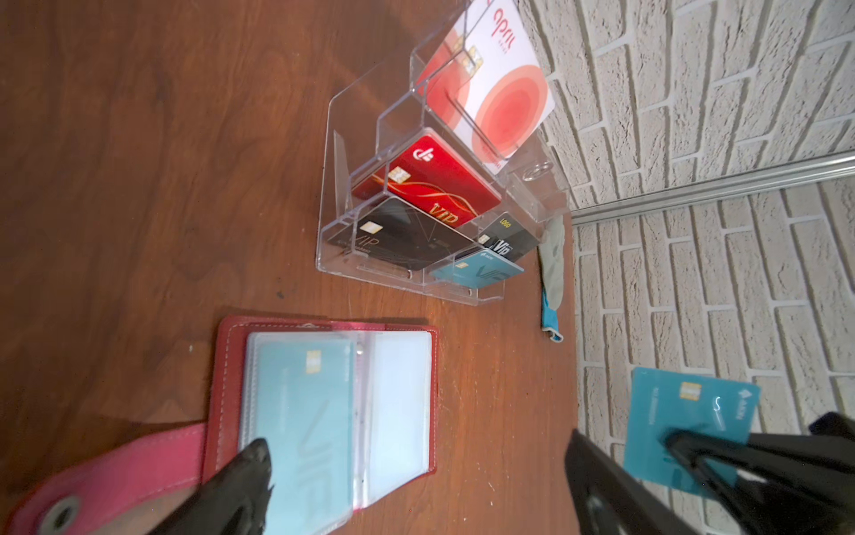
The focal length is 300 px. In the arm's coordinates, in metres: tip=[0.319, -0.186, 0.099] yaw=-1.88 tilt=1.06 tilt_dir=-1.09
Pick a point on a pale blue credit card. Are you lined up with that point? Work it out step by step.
Pale blue credit card: at (298, 376)
Where the gripper would land if lowered straight down: (283, 416)
Offset right in the picture: about 0.006 m
Offset up in the picture: about 0.017 m
Picture right, in the arm's axes = (cos(yaw), sin(yaw)) = (cos(-1.88), sin(-1.88)) = (-0.304, -0.953)
Picture up, in the arm's axes = (-sin(yaw), cos(yaw)) = (0.953, -0.304)
Move = offset right * picture right + offset up * picture up = 0.006 * (-0.304, -0.953) + 0.017 * (0.953, -0.304) = (0.014, -0.011) m
Goal = tip + move = (0.319, -0.186) + (0.014, -0.011) = (0.333, -0.197) m
Length of the move = sqrt(0.014^2 + (-0.011)^2) = 0.018 m
Lined up (within 0.02 m)? 0.018 < 0.02, so yes
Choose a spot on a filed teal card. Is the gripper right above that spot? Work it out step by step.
Filed teal card: at (710, 405)
Where the gripper would land if lowered straight down: (283, 416)
Offset right in the picture: about 0.162 m
Offset up in the picture: about -0.002 m
Picture right, in the arm's axes = (cos(yaw), sin(yaw)) = (cos(-1.88), sin(-1.88)) = (-0.304, -0.953)
Picture up, in the arm's axes = (-sin(yaw), cos(yaw)) = (0.953, -0.304)
Move = offset right * picture right + offset up * picture up = 0.162 * (-0.304, -0.953) + (-0.002) * (0.953, -0.304) = (-0.051, -0.154) m
Goal = tip + move = (0.319, -0.186) + (-0.051, -0.154) = (0.268, -0.340) m
Length of the move = sqrt((-0.051)^2 + (-0.154)^2) = 0.162 m
Lined up (within 0.02 m)? 0.162 >= 0.02, so no
